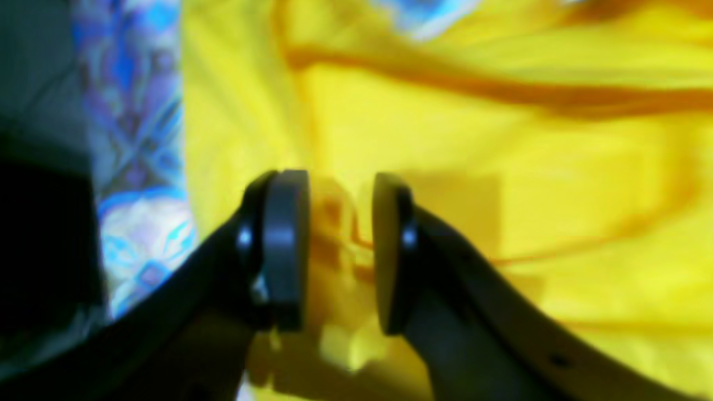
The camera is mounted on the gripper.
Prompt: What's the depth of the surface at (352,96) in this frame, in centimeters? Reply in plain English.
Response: The z-distance from the camera to the surface at (352,96) is 15.5 cm.

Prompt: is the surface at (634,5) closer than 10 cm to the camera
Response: no

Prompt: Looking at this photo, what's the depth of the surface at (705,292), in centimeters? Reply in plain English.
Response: The surface at (705,292) appears at a camera distance of 14.6 cm.

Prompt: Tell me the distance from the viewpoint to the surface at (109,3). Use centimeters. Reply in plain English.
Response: The camera is separated from the surface at (109,3) by 17.3 cm.

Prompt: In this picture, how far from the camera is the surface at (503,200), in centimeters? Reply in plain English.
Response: The surface at (503,200) is at a depth of 15.0 cm.

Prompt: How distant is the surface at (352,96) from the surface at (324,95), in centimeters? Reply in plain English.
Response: The surface at (324,95) and the surface at (352,96) are 1.1 cm apart.

